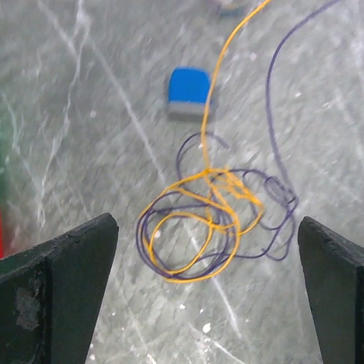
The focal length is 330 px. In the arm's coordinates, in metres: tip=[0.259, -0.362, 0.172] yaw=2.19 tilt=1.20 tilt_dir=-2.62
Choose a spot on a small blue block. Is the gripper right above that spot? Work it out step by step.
Small blue block: at (188, 92)
Spot straight below the gripper: (171, 253)
Gap right in the image ≈ 0.007 m
Gap up in the image ≈ 0.152 m
Image right, in the arm's axes = (cos(yaw), sin(yaw)) = (cos(2.19), sin(2.19)) = (-0.580, 0.814)
Image up, in the arm's axes = (-sin(yaw), cos(yaw)) = (-0.814, -0.580)
Move = gap right × image right + gap up × image up = 0.007 × (-0.580, 0.814) + 0.152 × (-0.814, -0.580) = (-0.128, -0.082) m
New position = tip + move = (0.259, -0.362) + (-0.128, -0.082) = (0.131, -0.444) m
Distance to move = √((-0.128)² + (-0.082)²) = 0.152 m
Lined up (within 0.02 m)? 0.152 ≥ 0.02, so no
